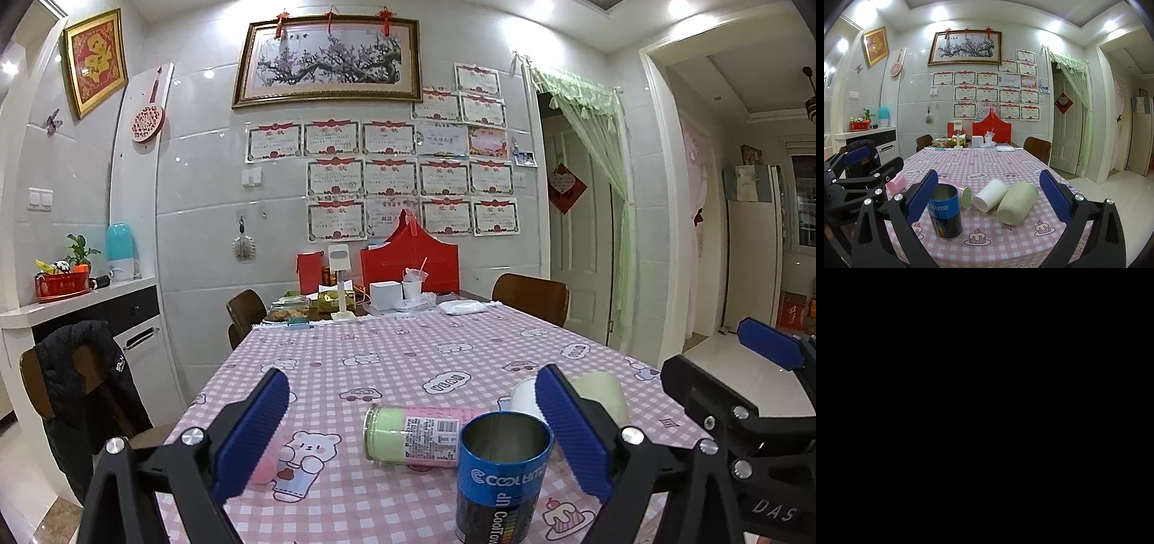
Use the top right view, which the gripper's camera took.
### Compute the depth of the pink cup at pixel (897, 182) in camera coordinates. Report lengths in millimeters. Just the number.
321

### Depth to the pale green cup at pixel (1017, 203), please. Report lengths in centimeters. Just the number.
25.0

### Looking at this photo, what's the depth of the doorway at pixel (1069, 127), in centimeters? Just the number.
207.2

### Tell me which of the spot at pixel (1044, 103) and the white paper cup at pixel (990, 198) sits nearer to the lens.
white paper cup at pixel (990, 198)

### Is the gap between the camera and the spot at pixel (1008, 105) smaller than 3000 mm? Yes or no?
Yes

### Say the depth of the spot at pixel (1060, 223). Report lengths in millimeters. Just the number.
228

